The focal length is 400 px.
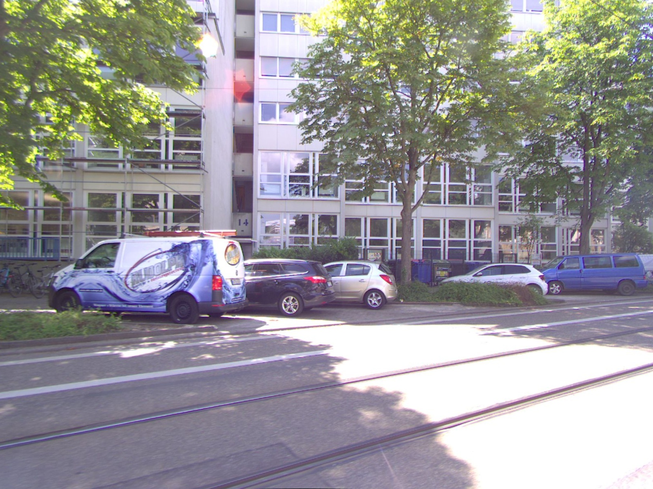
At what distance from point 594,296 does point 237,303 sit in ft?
48.1

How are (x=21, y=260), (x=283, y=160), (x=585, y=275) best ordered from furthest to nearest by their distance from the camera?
(x=283, y=160) → (x=585, y=275) → (x=21, y=260)

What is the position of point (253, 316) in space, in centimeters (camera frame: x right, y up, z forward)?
(-182, -172, 992)

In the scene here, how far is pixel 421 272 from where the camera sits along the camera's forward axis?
71.5ft

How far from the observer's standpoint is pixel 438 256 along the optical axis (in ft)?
75.0

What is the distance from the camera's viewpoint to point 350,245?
66.5ft

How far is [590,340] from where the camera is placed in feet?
24.5

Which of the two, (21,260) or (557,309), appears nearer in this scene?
(557,309)

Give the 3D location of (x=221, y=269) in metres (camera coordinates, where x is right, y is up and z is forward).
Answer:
(-2.35, -0.54, 8.89)

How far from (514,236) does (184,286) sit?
30.2 meters

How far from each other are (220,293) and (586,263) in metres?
17.8

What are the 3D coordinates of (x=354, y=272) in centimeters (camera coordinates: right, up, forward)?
(85, -84, 1261)

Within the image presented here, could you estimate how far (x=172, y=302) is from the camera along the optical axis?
28.7ft

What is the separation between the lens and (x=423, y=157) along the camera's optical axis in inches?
596

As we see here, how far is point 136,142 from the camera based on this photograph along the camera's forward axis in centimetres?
1115

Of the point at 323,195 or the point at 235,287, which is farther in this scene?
the point at 323,195

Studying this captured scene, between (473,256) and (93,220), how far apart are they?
23.2 m

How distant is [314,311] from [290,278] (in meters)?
1.18

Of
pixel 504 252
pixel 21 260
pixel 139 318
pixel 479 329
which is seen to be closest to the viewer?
pixel 479 329

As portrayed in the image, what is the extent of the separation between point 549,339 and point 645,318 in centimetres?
468

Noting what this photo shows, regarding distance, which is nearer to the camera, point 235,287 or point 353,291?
point 235,287

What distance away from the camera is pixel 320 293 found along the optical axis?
35.0 ft

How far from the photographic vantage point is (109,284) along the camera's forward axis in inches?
354
